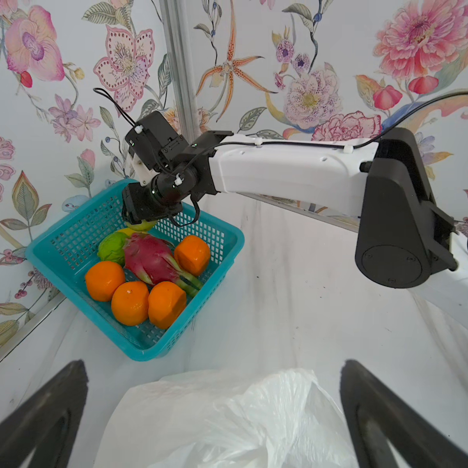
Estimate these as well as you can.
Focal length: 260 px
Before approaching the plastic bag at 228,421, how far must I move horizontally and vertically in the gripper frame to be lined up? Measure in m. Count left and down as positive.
[-0.011, 0.091]
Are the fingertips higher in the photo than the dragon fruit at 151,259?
no
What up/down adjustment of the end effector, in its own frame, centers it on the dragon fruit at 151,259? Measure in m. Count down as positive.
0.179
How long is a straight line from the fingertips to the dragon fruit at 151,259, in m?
0.407
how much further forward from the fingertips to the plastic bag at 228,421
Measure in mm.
36
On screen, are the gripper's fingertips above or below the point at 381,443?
above
